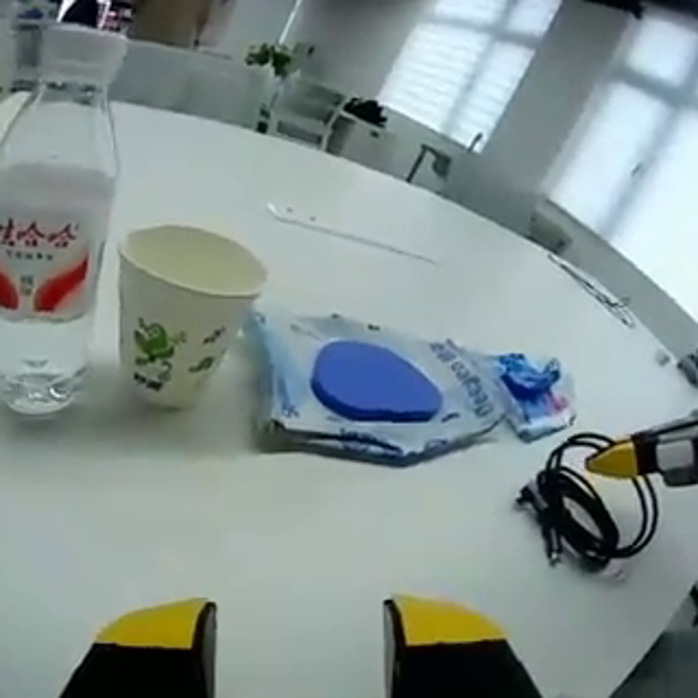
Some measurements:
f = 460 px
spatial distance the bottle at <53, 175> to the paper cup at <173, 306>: 80 millimetres
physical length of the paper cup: 94 millimetres
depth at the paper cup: 194 millimetres
